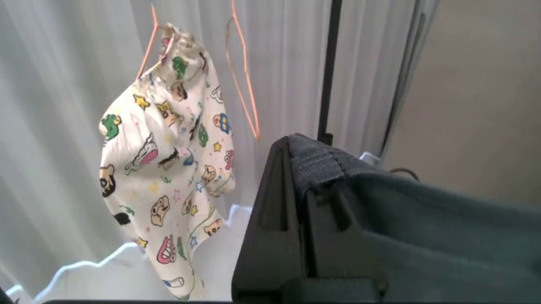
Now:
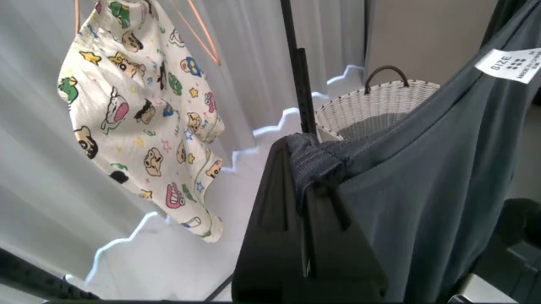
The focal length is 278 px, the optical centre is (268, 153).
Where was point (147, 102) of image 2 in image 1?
[175, 152]
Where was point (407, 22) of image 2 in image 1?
[430, 131]
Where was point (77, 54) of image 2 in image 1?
[130, 96]
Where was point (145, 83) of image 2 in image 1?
[179, 132]
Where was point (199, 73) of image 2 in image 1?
[227, 130]
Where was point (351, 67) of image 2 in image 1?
[367, 154]
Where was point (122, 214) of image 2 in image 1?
[104, 238]
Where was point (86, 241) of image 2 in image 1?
[56, 257]
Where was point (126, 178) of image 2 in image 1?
[128, 221]
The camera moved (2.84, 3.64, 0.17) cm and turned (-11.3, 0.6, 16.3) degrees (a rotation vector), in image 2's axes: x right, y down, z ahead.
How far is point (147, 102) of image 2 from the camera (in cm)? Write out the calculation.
Same point in image 1: (175, 152)
Lens distortion: small
With the camera's turn undone = (175, 152) rotated by (11.3, -0.6, -16.3) degrees = (166, 124)
Shift in y = 124 − 102 = 22 px
Pixels from centre = 124 − 153 = -29 px
Depth = (focal length × move down − pixels from centre × move ahead) ÷ shift = (278 × 3.64 − (-29) × 0.17) ÷ 22 = (1011.92 − (-4.93)) ÷ 22 = 1016.85 ÷ 22 = 46.2 cm
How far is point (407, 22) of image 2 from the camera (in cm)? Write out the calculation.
Same point in image 1: (430, 131)
Lens distortion: small
With the camera's turn undone = (430, 131) rotated by (11.3, -0.6, -16.3) degrees = (413, 28)
Shift in x = 413 − 407 = 6 px, too small to triangulate
Estimated depth ≈ 138.7 cm
